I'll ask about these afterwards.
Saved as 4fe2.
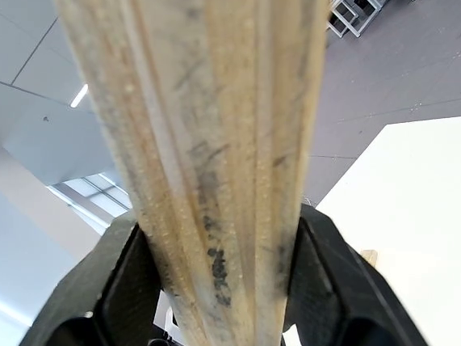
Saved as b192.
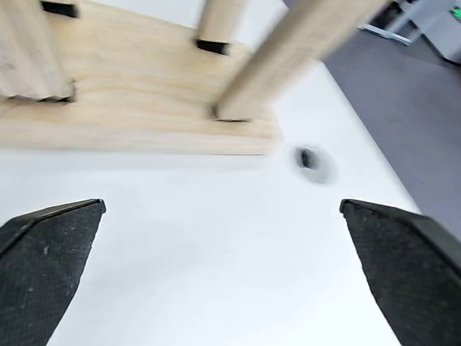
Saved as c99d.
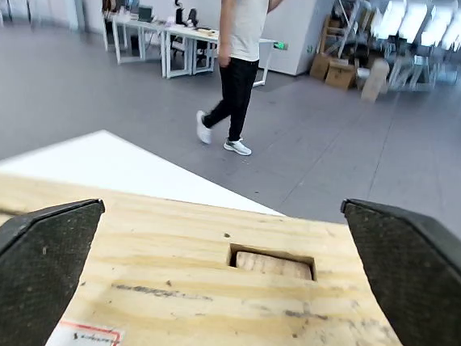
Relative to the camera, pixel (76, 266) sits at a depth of eighty-one millimetres.
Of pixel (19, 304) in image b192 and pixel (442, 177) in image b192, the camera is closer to pixel (19, 304) in image b192.
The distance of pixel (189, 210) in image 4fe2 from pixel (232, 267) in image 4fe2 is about twenty-one millimetres.
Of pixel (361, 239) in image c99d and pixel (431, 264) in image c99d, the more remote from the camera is pixel (361, 239) in image c99d.
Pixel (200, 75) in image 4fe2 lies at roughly sixty-nine millimetres from the camera.
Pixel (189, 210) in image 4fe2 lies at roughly sixty-four millimetres from the camera.
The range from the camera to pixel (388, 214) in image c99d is seventy-three millimetres.
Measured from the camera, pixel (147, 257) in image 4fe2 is sixty-six millimetres away.
